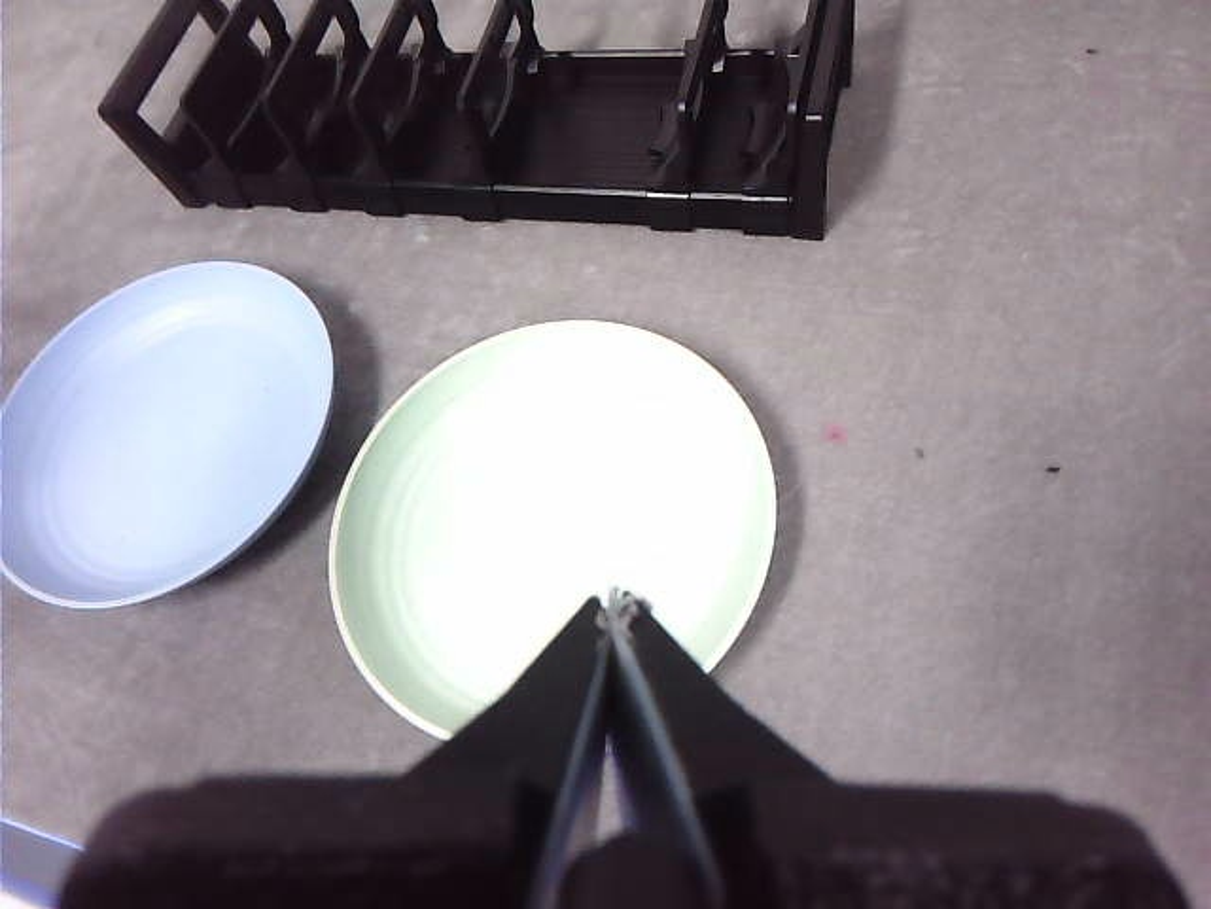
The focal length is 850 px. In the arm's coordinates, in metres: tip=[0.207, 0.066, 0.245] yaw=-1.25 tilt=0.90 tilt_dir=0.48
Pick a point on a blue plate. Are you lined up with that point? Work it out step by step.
Blue plate: at (161, 427)
Going straight down, the gripper lands at: (733, 831)
Gap right in the picture ≈ -0.296 m
Gap up in the picture ≈ 0.203 m
Picture right, in the arm's axes = (cos(yaw), sin(yaw)) = (cos(-1.25), sin(-1.25)) = (0.315, -0.949)
Picture up, in the arm's axes = (-sin(yaw), cos(yaw)) = (0.949, 0.315)
Move = gap right * picture right + gap up * picture up = -0.296 * (0.315, -0.949) + 0.203 * (0.949, 0.315) = (0.099, 0.345) m
Target = tip + move = (0.207, 0.066) + (0.099, 0.345) = (0.306, 0.411) m
Length of the move = sqrt(0.099^2 + 0.345^2) = 0.359 m
Lined up (within 0.02 m)? 0.359 >= 0.02, so no
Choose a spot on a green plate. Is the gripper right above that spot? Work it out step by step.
Green plate: at (551, 500)
Going straight down, the gripper lands at: (733, 831)
Gap right in the picture ≈ -0.077 m
Gap up in the picture ≈ 0.143 m
Picture right, in the arm's axes = (cos(yaw), sin(yaw)) = (cos(-1.25), sin(-1.25)) = (0.315, -0.949)
Picture up, in the arm's axes = (-sin(yaw), cos(yaw)) = (0.949, 0.315)
Move = gap right * picture right + gap up * picture up = -0.077 * (0.315, -0.949) + 0.143 * (0.949, 0.315) = (0.111, 0.118) m
Target = tip + move = (0.207, 0.066) + (0.111, 0.118) = (0.318, 0.184) m
Length of the move = sqrt(0.111^2 + 0.118^2) = 0.162 m
Lined up (within 0.02 m)? 0.162 >= 0.02, so no
